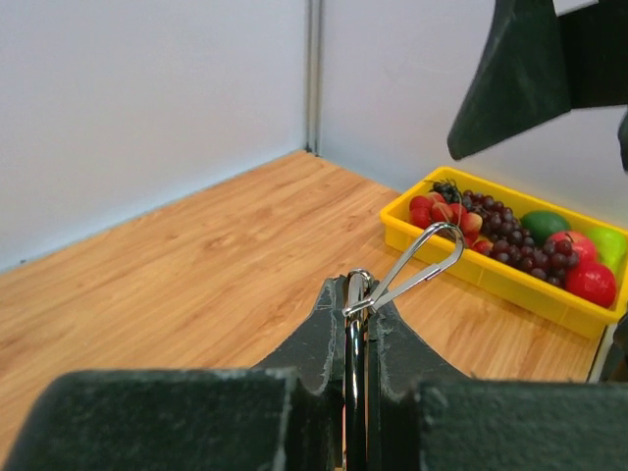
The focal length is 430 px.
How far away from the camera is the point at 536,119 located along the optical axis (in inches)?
8.09

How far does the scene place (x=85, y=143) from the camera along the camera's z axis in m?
0.68

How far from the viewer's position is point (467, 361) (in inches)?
20.33

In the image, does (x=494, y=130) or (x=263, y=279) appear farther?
(x=263, y=279)

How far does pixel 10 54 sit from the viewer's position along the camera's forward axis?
568 millimetres

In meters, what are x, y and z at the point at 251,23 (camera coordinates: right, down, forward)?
(-0.112, -0.393, 0.801)

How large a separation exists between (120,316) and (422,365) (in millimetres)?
571

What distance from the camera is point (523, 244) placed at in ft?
2.19

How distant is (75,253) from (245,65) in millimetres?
447

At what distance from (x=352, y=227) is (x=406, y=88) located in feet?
1.02

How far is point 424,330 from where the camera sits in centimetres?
55.7

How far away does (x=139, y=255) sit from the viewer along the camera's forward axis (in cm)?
67.6

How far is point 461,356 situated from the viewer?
523 millimetres

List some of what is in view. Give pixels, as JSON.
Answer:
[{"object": "thin silver keyring", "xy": [355, 295]}, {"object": "wire clip", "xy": [420, 257]}]

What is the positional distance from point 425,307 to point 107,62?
1.907 ft

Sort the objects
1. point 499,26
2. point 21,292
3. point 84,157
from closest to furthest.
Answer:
point 499,26 < point 21,292 < point 84,157

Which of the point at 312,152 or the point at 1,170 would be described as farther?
the point at 312,152

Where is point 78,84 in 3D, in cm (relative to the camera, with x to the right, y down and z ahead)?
(-32.9, -21.2, 63.4)
